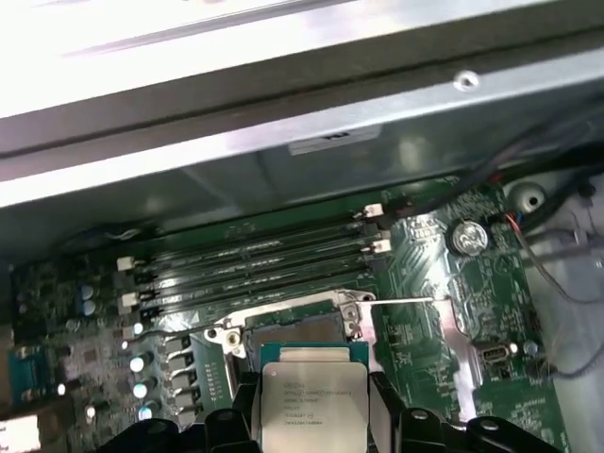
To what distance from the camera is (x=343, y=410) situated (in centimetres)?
14.4

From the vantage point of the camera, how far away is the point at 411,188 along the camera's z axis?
0.227m

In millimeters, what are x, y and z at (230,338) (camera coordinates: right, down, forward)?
(-42, 62, 217)

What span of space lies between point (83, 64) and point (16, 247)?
0.494ft

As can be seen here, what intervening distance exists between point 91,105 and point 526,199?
0.821ft

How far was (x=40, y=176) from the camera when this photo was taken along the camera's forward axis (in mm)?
78

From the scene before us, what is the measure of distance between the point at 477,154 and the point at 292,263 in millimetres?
118

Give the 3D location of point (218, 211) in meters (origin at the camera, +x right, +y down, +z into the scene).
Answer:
(-0.046, -0.011, 0.204)

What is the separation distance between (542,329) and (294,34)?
255 millimetres

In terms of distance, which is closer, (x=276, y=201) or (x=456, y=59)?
(x=456, y=59)

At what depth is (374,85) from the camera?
0.258 feet

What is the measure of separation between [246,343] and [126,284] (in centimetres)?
7.5

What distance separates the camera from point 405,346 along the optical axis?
219 mm

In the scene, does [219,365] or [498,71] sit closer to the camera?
[498,71]

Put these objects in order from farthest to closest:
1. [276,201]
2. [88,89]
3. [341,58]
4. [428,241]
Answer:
[88,89], [428,241], [276,201], [341,58]

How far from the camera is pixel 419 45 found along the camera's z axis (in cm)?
7.8

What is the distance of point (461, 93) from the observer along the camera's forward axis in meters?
0.079

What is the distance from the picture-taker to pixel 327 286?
0.221 metres

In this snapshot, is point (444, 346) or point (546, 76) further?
point (444, 346)

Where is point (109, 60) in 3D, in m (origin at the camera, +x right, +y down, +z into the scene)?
(-0.136, -0.121, 0.262)

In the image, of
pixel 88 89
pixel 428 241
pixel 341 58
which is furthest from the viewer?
pixel 88 89

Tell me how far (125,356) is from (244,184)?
0.142 meters

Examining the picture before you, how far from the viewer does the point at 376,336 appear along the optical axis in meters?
0.216
